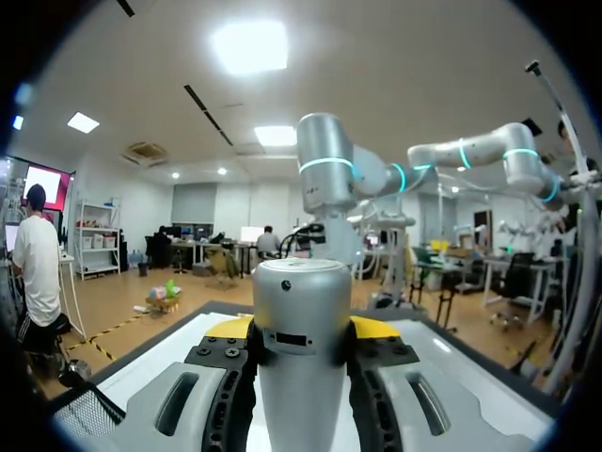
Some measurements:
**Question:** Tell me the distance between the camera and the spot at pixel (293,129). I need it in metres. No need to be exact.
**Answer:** 2.8 metres or so.

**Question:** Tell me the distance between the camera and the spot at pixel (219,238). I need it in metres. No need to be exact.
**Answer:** 4.6 metres or so.

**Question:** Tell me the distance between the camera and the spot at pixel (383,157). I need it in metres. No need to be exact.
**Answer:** 3.5 metres or so.

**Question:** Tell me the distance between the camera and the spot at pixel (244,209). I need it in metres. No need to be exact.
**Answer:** 4.9 metres or so.

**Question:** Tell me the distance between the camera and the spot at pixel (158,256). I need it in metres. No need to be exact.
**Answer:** 4.2 metres or so.

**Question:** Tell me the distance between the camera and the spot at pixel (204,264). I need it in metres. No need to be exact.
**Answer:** 4.2 metres or so.

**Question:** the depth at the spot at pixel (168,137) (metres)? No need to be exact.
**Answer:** 2.6 metres or so.

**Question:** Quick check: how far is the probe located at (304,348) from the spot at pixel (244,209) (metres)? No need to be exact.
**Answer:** 5.1 metres

